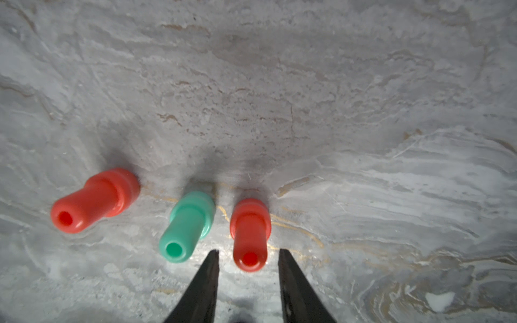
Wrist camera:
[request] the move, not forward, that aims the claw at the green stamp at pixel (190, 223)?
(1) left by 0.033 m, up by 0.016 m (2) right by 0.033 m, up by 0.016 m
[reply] 1
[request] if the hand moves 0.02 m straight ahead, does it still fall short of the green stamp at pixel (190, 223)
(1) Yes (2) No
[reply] 2
